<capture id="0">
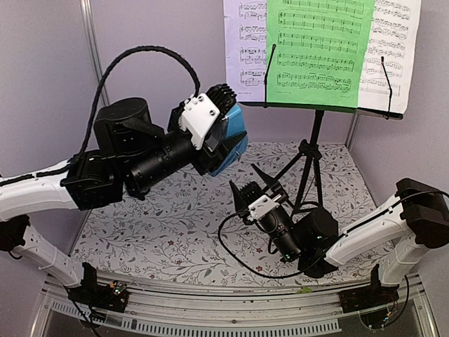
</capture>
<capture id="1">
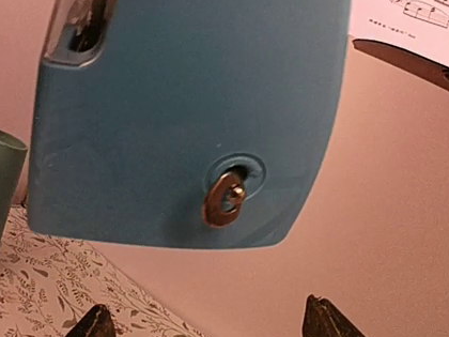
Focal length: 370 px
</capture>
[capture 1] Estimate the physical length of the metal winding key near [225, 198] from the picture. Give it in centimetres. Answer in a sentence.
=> The maximum extent of the metal winding key near [225, 198] is roughly 2.1cm.
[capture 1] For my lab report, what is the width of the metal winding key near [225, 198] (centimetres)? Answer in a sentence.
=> A gripper closing on the metal winding key near [225, 198] needs an opening of about 1.1cm.
